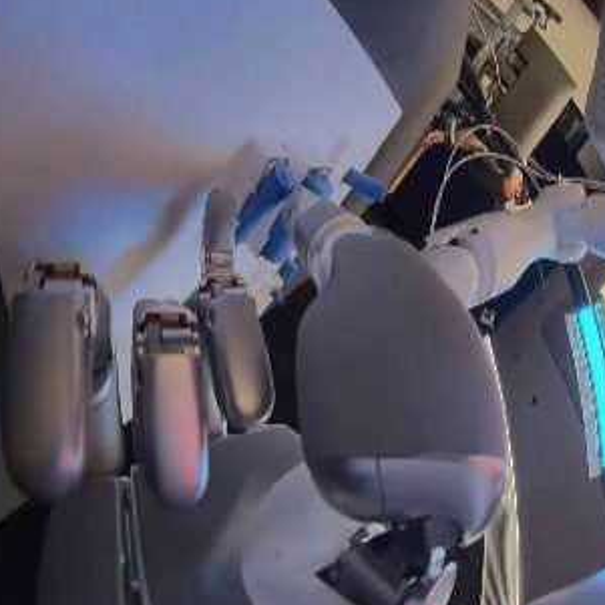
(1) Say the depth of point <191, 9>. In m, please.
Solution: around 0.054 m
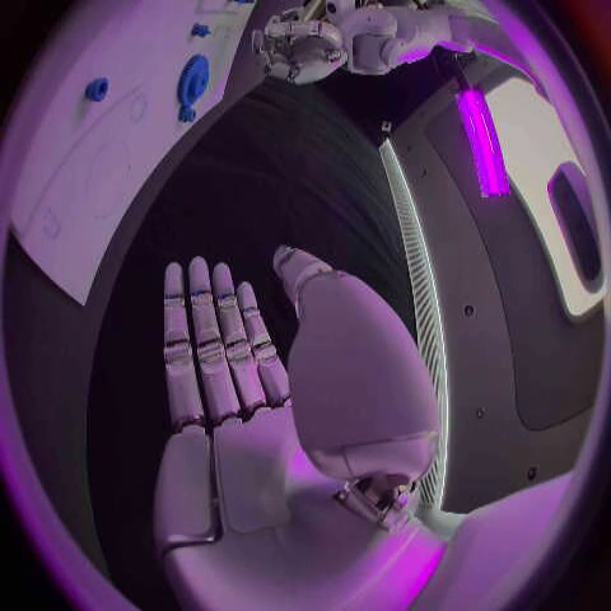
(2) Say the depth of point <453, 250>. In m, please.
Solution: around 1.270 m
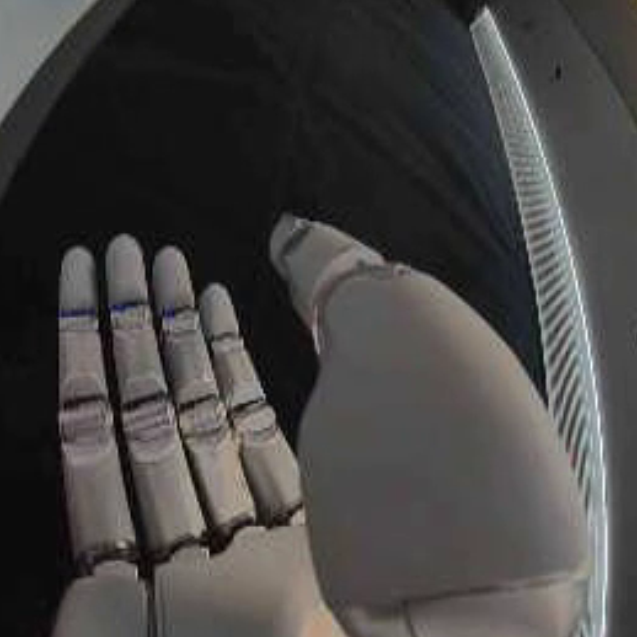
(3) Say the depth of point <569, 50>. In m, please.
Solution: around 1.512 m
